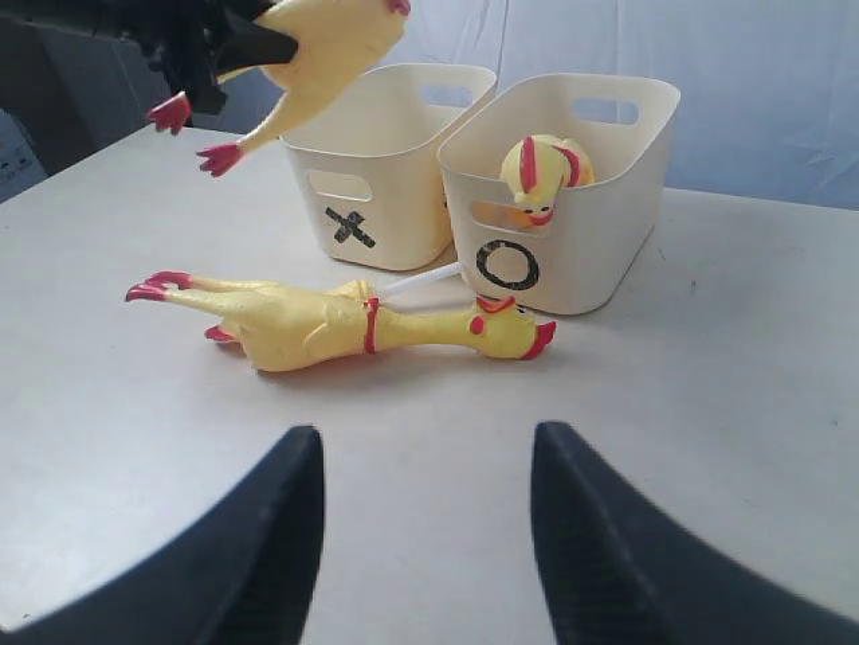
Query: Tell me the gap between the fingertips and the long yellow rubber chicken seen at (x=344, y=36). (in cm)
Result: That's about 37.8 centimeters.
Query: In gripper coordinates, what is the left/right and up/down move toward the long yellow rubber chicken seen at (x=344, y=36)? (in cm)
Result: It's 5.0 centimeters left and 7.8 centimeters up.
